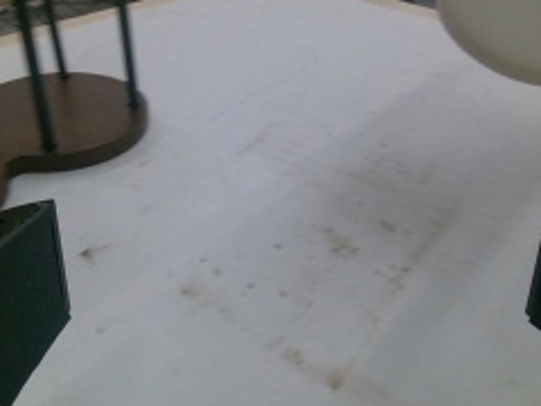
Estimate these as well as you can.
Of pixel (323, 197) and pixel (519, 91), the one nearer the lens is pixel (323, 197).
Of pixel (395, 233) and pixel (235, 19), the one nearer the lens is pixel (395, 233).
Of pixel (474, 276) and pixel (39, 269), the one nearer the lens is pixel (39, 269).
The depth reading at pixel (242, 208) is 0.249 m.
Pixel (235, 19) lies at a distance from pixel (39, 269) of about 0.454 m.
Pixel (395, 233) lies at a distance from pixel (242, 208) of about 0.077 m.
